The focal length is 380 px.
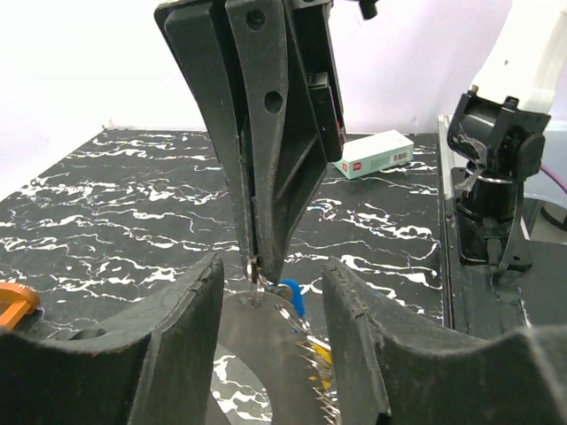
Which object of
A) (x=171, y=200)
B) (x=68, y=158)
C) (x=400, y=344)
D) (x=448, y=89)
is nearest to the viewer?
(x=400, y=344)

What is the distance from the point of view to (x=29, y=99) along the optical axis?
2.317 ft

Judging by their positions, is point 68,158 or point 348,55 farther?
point 68,158

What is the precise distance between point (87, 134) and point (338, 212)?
62.6cm

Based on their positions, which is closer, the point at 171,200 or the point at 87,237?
the point at 87,237

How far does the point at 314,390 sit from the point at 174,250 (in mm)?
372

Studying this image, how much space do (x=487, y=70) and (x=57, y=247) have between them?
57.4 cm

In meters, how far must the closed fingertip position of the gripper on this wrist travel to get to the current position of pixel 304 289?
0.27

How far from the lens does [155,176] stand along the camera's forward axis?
65.7 cm

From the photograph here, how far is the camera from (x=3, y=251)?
1.725 ft

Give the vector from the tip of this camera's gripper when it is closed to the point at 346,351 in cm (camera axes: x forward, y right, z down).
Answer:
(-5.1, 2.1, 1.7)

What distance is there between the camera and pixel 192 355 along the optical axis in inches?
3.82

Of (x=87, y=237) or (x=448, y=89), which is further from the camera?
(x=448, y=89)

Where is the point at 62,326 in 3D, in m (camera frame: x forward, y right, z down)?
(0.405, -0.238, 0.123)

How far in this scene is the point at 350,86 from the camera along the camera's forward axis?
0.71 meters

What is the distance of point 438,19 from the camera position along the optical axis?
2.024ft

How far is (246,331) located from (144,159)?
623 mm

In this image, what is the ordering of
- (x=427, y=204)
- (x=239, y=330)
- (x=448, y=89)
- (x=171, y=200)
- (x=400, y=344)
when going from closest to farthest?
(x=400, y=344) → (x=239, y=330) → (x=427, y=204) → (x=171, y=200) → (x=448, y=89)

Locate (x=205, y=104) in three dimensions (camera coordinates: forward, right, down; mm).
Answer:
(171, -35, -48)

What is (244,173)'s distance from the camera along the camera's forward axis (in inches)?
6.73

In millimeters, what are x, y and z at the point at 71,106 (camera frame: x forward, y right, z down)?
(798, -448, -223)

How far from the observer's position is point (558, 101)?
64.1 centimetres

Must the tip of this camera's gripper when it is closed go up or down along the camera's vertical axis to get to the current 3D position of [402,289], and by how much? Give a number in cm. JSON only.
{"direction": "down", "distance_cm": 6.1}

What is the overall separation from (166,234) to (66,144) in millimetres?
432

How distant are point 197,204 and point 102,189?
0.634 ft

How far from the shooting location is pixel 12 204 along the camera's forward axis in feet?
2.08

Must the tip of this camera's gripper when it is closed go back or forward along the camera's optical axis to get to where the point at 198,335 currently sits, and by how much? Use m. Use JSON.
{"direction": "back", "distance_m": 0.044}
